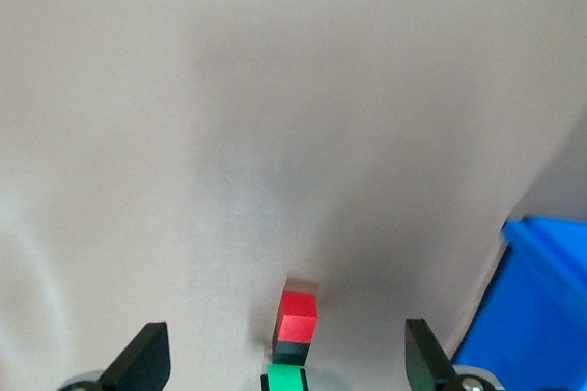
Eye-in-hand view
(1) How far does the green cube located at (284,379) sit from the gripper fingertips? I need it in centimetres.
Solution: Roughly 31.1 cm.
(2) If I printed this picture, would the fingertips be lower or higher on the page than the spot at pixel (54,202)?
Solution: Lower.
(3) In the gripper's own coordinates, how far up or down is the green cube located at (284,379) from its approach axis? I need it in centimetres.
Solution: Down: 18.5 cm.
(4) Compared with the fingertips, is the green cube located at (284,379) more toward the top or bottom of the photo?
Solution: Bottom.
